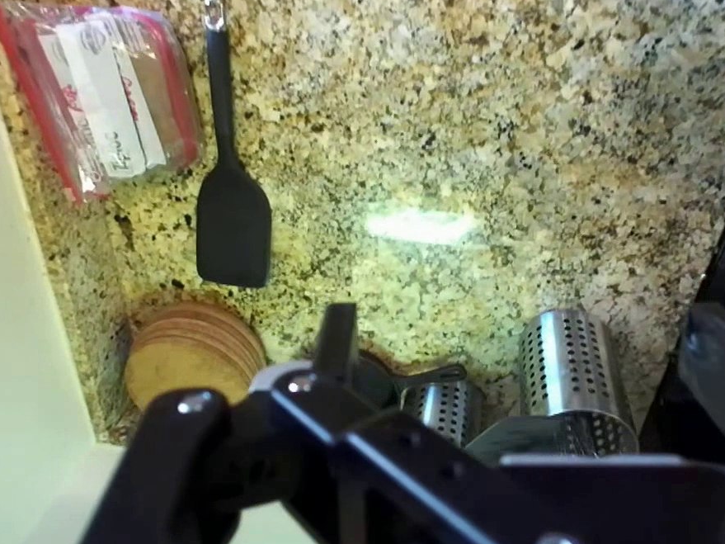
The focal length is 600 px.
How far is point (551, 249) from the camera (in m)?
0.722
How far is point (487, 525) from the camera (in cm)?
7.3
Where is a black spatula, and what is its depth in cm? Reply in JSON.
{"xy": [233, 232], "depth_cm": 75.4}
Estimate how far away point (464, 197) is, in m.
0.699
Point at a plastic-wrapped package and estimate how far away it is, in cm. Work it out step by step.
Location: (94, 56)
Endpoints: (31, 109), (178, 44)
Apparent size = √((178 − 31)² + (109 − 44)²) = 161 px
Physical size ≈ 15.8 cm
Distance = focal length × physical size / apparent size = 600 × 15.8 / 161 = 58.9 cm
